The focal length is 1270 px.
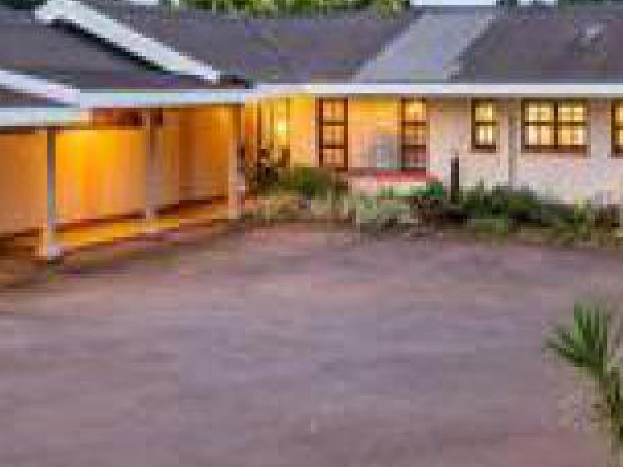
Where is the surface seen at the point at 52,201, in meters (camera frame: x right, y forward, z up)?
(-4.19, 20.49, 0.52)

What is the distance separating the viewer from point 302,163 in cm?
2916

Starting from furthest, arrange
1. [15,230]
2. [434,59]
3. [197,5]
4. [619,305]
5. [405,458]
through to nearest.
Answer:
[197,5] > [434,59] > [15,230] > [619,305] > [405,458]

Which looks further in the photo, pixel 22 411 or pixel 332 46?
pixel 332 46

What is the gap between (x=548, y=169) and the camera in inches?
1038

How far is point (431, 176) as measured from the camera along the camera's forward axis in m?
27.7

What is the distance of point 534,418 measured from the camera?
11.3 m

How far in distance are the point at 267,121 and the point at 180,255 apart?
8980 millimetres

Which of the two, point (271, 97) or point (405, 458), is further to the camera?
point (271, 97)

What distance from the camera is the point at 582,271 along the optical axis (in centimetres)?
2046

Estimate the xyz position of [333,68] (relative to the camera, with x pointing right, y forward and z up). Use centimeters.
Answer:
(50, 2845, 371)

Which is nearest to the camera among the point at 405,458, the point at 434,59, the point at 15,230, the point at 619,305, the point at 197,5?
the point at 405,458

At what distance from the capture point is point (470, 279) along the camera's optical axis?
1964 centimetres

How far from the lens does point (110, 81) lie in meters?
22.4

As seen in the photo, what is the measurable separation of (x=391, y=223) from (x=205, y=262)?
17.8 ft

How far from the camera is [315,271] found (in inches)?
799

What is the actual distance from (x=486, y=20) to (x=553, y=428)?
20.5 meters

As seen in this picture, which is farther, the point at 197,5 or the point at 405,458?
the point at 197,5

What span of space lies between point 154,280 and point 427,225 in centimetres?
760

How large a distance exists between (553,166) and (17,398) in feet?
54.4

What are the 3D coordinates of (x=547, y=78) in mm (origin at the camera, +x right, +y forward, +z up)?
(4785, 25633, 3149)

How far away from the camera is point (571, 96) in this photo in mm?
25289

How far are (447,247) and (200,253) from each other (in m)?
4.47
